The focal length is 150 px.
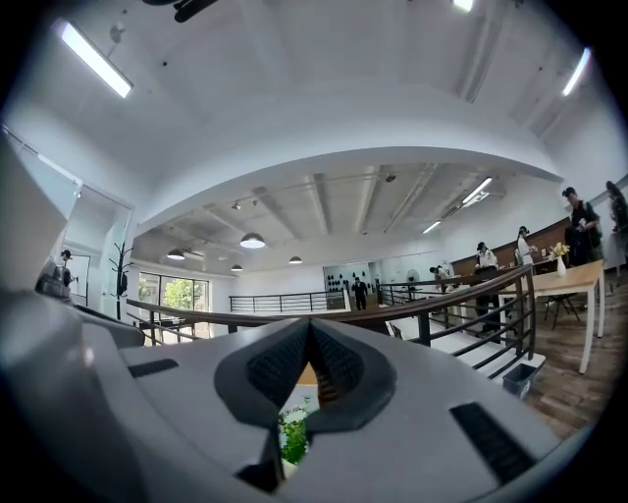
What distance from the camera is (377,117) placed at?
3.918ft

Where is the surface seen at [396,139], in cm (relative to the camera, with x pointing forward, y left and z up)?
(106.9, -77.4, 98.0)

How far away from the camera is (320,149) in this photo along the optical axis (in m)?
1.178

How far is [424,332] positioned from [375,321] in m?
0.316

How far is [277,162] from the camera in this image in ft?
4.051

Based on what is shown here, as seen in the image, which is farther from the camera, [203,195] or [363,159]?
[203,195]

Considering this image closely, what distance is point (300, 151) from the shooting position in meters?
1.215

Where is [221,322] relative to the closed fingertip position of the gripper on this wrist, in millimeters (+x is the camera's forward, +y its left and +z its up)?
(883, 703, -537)

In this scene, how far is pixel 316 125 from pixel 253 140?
0.717m

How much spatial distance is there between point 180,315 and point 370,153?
7.703ft

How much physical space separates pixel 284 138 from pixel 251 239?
7.377 ft

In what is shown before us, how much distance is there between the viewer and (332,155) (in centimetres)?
117.3

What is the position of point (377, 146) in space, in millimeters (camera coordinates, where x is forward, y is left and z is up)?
(1077, -564, 869)

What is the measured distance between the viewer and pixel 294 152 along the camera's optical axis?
4.019 feet

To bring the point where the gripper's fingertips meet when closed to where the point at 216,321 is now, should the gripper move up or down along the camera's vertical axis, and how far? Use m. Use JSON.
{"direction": "down", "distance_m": 0.541}

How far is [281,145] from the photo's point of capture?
129.0 centimetres

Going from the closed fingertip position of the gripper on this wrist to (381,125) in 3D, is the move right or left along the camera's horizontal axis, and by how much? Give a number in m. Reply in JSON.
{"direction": "right", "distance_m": 0.699}

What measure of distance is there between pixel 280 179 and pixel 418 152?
1378 mm

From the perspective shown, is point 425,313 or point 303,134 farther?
point 303,134

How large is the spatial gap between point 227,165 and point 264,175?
52.0 centimetres

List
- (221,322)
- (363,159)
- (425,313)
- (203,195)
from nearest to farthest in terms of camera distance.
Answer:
(425,313)
(221,322)
(363,159)
(203,195)

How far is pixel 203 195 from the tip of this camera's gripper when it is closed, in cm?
193.2

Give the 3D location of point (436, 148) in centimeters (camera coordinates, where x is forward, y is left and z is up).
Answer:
(99.5, -116.8, 92.8)

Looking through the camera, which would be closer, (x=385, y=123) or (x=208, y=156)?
(x=385, y=123)

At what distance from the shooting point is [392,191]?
411.3 cm

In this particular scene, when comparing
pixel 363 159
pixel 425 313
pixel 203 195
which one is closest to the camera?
pixel 425 313

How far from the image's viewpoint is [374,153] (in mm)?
1143
